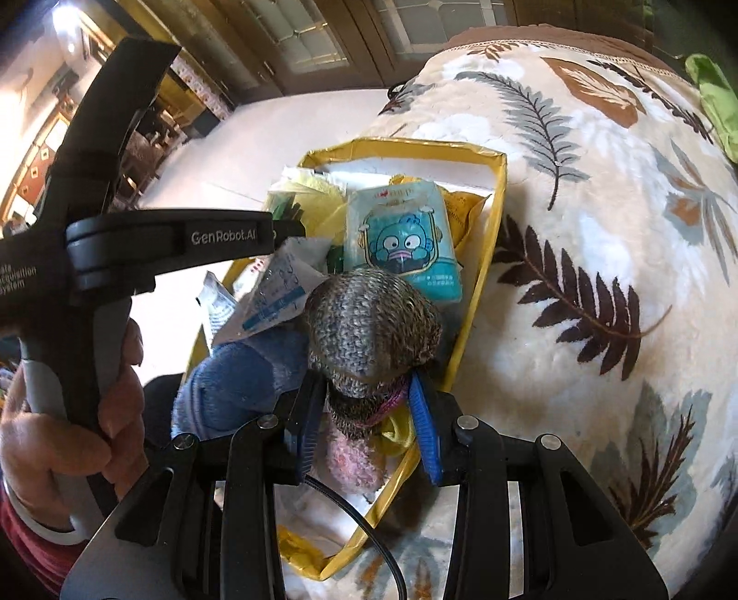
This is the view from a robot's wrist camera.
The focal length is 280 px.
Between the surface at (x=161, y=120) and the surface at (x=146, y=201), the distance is 114.0 cm.
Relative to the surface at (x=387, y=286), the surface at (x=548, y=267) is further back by 4.8 cm.
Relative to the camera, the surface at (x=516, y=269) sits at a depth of 17.0 cm.
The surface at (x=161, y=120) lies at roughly 206.1 cm from the camera.
